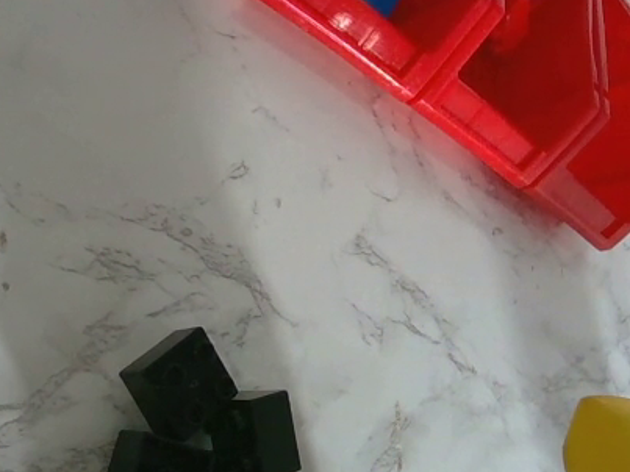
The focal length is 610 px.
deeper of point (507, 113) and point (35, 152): Point (507, 113)
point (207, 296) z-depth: 26.3 cm
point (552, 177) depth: 42.2 cm
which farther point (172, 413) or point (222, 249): Point (222, 249)
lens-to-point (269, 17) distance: 32.7 cm
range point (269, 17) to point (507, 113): 19.4 cm
